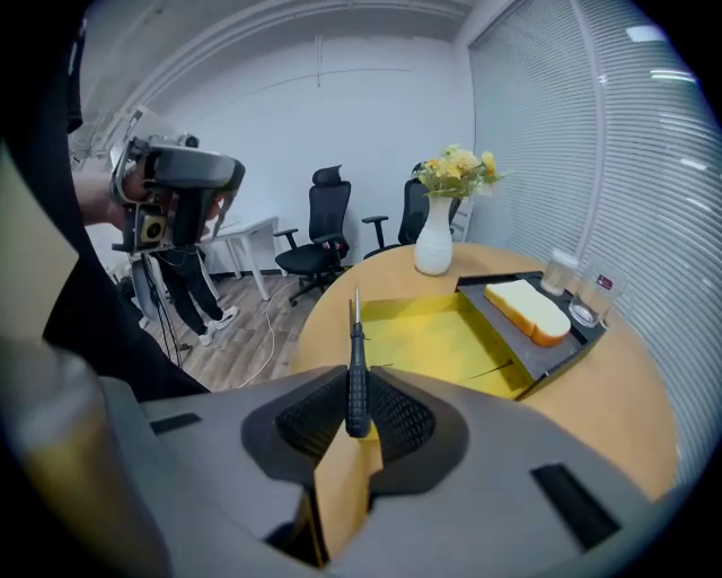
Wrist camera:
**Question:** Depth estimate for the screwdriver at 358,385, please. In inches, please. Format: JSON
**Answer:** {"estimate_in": 4.2}

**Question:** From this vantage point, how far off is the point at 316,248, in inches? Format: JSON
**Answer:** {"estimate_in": 60.0}

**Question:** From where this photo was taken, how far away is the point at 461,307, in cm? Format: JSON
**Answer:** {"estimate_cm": 31.2}

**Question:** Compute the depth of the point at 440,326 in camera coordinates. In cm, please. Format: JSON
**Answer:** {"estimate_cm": 28.7}

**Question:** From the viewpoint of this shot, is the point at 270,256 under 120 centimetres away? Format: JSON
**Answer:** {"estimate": false}

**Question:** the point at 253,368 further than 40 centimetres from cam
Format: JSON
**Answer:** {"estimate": true}

